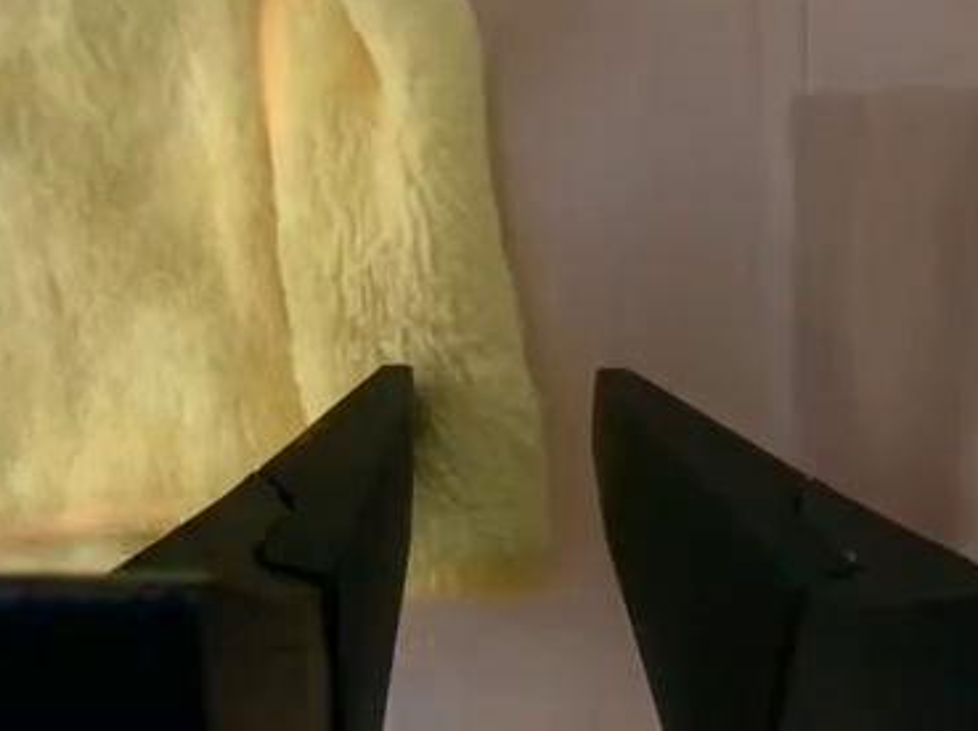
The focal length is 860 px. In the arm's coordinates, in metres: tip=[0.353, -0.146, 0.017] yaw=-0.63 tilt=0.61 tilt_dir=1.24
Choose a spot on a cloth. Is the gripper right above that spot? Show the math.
Cloth: at (43, 192)
Where the gripper would land: (538, 420)
Gap right in the picture ≈ -0.085 m
Gap up in the picture ≈ 0.040 m
Picture right, in the arm's axes = (cos(yaw), sin(yaw)) = (cos(-0.63), sin(-0.63)) = (0.808, -0.589)
Picture up, in the arm's axes = (-sin(yaw), cos(yaw)) = (0.589, 0.808)
Move = gap right × picture right + gap up × picture up = -0.085 × (0.808, -0.589) + 0.040 × (0.589, 0.808) = (-0.045, 0.082) m
Target = tip + move = (0.353, -0.146) + (-0.045, 0.082) = (0.308, -0.064) m
Length of the move = √((-0.045)² + 0.082²) = 0.094 m
Lined up (within 0.02 m)? 0.094 ≥ 0.02, so no
